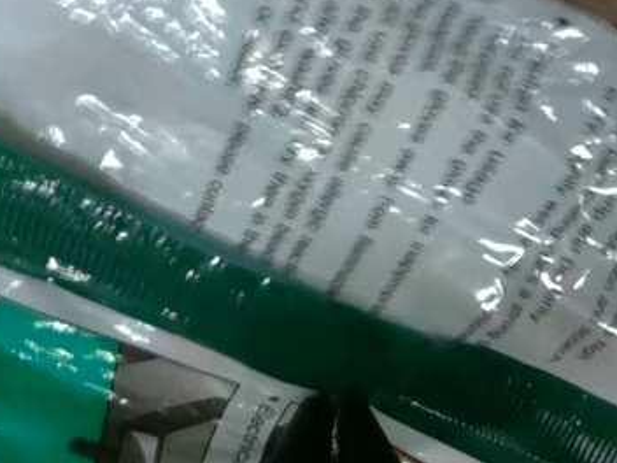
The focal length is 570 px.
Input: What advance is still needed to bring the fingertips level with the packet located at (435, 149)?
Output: approximately 0.9cm
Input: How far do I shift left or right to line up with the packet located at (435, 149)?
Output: right by 1.5cm
